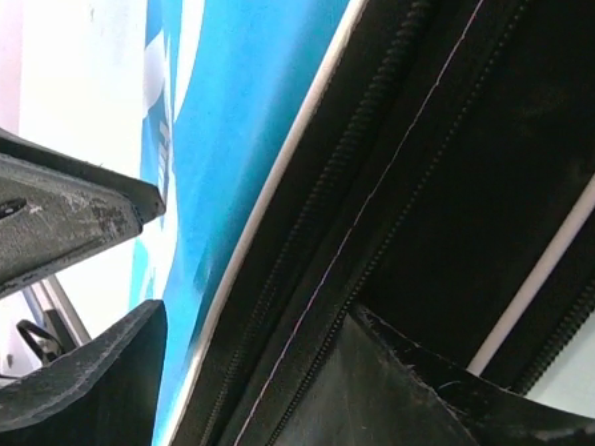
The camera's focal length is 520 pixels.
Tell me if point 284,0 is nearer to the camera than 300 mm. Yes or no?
Yes
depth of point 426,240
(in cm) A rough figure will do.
Somewhere near 14 cm.
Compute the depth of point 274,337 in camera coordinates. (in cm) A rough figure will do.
It's about 16 cm away.
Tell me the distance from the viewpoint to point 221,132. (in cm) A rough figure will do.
Maybe 16 cm.
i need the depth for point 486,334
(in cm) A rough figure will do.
Its depth is about 13 cm.
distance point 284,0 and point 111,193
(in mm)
76 mm
